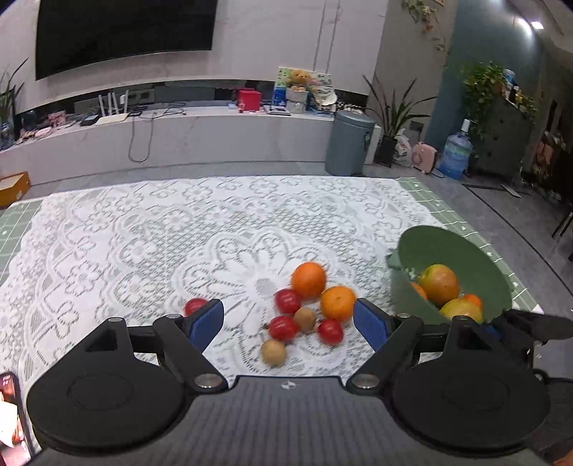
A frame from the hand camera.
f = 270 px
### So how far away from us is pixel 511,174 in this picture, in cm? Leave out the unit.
245.3

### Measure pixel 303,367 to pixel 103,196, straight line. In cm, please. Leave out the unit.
49.6

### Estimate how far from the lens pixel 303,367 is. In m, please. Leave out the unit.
0.262

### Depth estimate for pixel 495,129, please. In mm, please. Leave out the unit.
1946

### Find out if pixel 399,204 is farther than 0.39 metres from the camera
yes

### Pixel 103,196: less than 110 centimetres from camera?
yes

